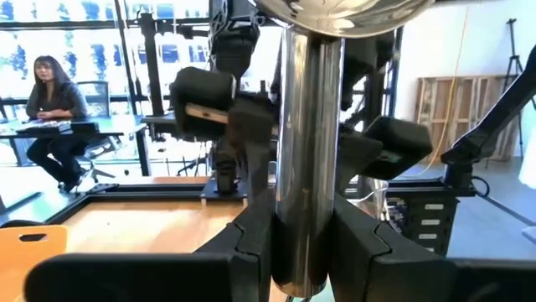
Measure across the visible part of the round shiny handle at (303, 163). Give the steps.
Actual size ≈ 1.8 cm
Edges: (278, 162), (335, 166)
Size in the image = sqrt((335 - 278)^2 + (166 - 162)^2) = 57 px
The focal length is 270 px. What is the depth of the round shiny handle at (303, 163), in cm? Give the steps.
Distance = focal length * actual size / size in the image = 270 * 1.8 / 57 = 8.5 cm
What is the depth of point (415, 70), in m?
3.104
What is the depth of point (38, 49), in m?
3.166
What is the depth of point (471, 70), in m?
3.072
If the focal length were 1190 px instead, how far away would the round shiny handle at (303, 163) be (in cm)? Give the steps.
Distance = focal length * actual size / size in the image = 1190 * 1.8 / 57 = 37.6 cm
